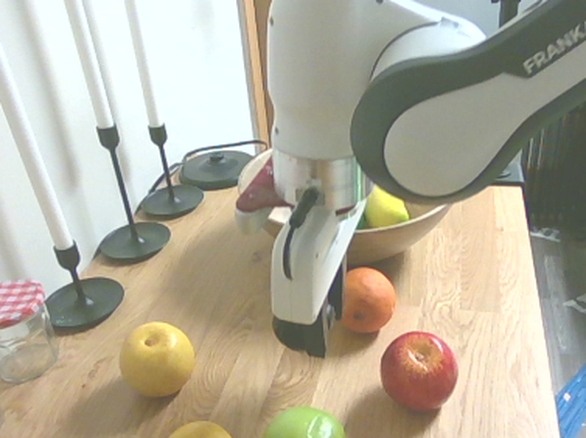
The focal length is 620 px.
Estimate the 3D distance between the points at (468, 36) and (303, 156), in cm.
14.9
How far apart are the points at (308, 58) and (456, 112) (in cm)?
13.0
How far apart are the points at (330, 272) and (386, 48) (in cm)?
19.2
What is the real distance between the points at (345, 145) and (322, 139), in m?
0.019
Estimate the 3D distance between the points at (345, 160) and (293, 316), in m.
0.131
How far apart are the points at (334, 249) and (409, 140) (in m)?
0.189
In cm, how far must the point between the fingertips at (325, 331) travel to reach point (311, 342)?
3.4
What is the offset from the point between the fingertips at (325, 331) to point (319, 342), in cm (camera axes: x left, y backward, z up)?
0.6, 3.4, -0.4
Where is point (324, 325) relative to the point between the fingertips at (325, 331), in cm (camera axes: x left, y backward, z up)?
0.2, 5.4, 1.6
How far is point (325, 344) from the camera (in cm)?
59.8
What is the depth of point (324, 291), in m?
0.516
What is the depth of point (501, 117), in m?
0.359
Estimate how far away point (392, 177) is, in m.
0.383
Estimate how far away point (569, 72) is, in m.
0.348
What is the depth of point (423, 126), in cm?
36.1
